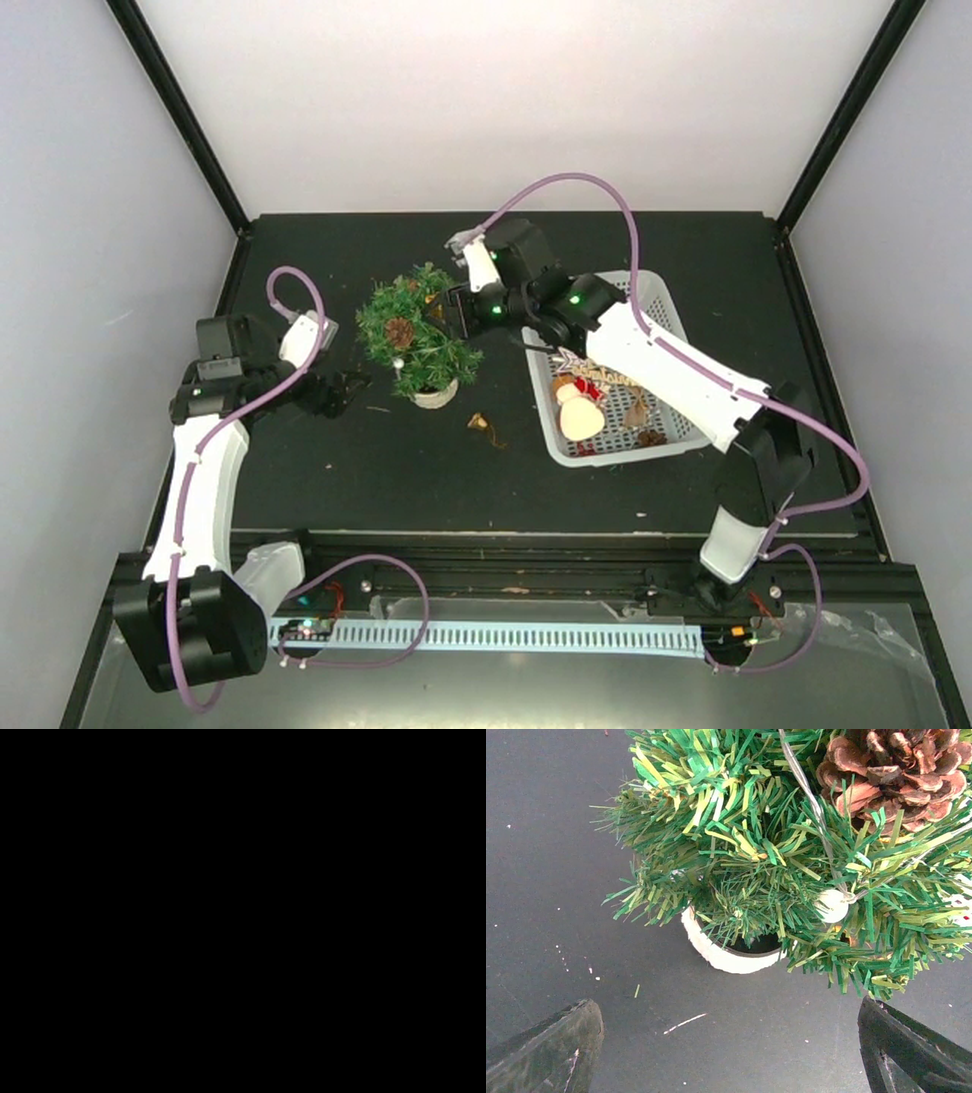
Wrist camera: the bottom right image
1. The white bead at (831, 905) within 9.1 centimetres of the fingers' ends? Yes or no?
Yes.
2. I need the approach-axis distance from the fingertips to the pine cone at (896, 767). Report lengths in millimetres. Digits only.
17
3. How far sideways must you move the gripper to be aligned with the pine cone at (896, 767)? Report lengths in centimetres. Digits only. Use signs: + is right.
4.4
